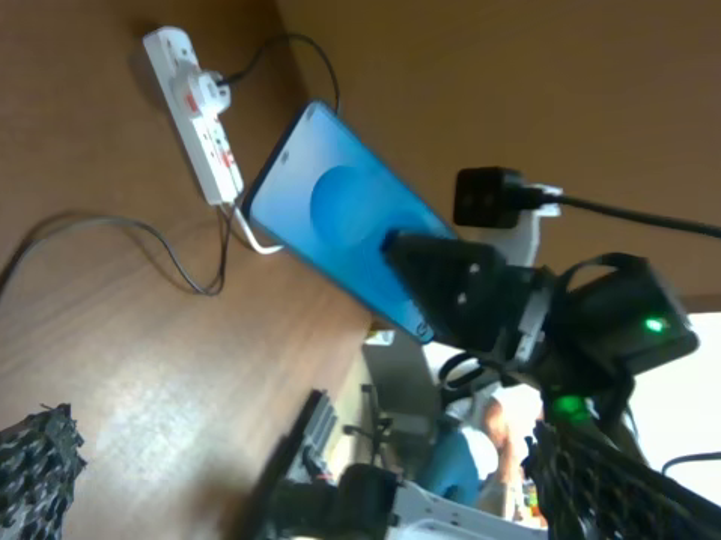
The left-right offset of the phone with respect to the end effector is eight millimetres right.
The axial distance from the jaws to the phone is one hundred eighty-three millimetres.
